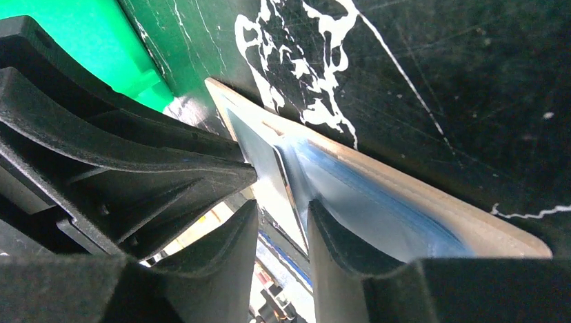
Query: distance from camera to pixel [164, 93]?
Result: Roughly 26.3 centimeters from the viewpoint.
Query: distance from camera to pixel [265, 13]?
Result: Roughly 8.8 centimeters from the viewpoint.
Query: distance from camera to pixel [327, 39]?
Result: Roughly 7.5 centimeters from the viewpoint.
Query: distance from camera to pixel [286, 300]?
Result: Roughly 83.3 centimeters from the viewpoint.
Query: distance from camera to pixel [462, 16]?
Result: Roughly 4.8 centimeters from the viewpoint.
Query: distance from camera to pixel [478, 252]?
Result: Roughly 7.5 centimeters from the viewpoint.
